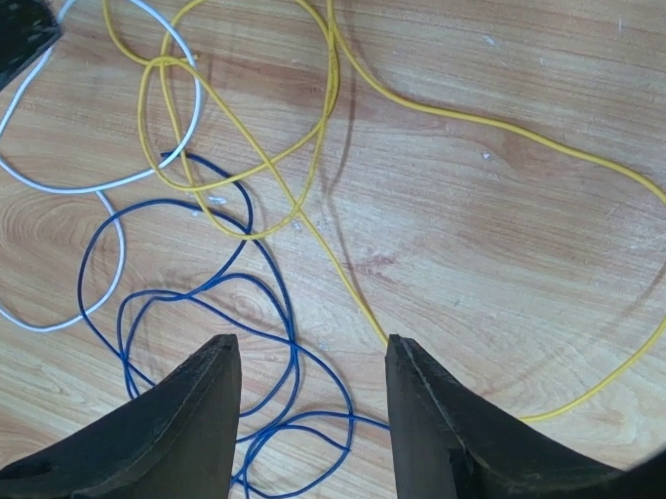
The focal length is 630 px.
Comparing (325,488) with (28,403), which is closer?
(325,488)

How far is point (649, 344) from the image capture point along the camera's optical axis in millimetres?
235

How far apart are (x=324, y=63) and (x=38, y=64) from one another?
0.139 metres

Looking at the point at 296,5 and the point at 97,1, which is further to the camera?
the point at 97,1

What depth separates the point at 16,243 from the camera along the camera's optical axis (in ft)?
1.050

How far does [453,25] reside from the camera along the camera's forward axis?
0.751 feet

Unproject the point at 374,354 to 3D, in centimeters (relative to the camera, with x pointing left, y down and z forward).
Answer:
(-1.8, 4.5, 27.1)

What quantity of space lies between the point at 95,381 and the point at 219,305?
94 millimetres

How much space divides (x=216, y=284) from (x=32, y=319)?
118mm

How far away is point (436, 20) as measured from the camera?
0.756 feet

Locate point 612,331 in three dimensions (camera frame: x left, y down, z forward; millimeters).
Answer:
(-105, 31, 238)

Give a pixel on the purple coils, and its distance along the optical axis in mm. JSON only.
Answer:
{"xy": [195, 296], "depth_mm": 293}

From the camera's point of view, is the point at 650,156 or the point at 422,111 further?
the point at 422,111

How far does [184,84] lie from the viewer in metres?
0.268

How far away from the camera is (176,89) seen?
0.884ft

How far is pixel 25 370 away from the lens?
342 millimetres

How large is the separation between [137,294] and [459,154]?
16.6cm

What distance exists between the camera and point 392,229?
25.5cm
